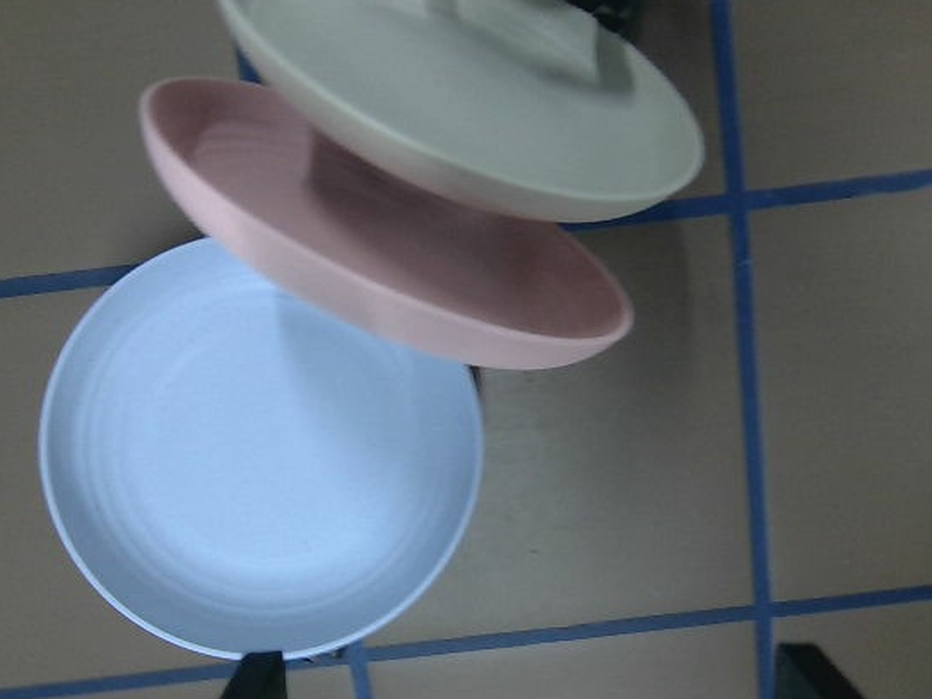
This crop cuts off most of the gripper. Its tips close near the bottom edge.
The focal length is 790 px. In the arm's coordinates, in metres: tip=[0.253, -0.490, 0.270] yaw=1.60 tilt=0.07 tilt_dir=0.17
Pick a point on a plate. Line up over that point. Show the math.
Plate: pixel (262, 467)
Going straight down, the gripper lands at: (483, 391)
Error right in the image ≈ -0.118 m
Error up in the image ≈ -0.033 m
Image right, in the arm's axes = (cos(yaw), sin(yaw)) = (cos(1.60), sin(1.60)) = (-0.029, 1.000)
Image up, in the arm's axes = (-sin(yaw), cos(yaw)) = (-1.000, -0.029)
Move = error right × image right + error up × image up = -0.118 × (-0.029, 1.000) + (-0.033) × (-1.000, -0.029) = (0.036, -0.117) m
Goal = tip + move = (0.253, -0.490) + (0.036, -0.117) = (0.289, -0.607) m
Length of the move = √(0.036² + (-0.117)²) = 0.122 m
Lined up already (within 0.02 m)? 0.122 ≥ 0.02, so no
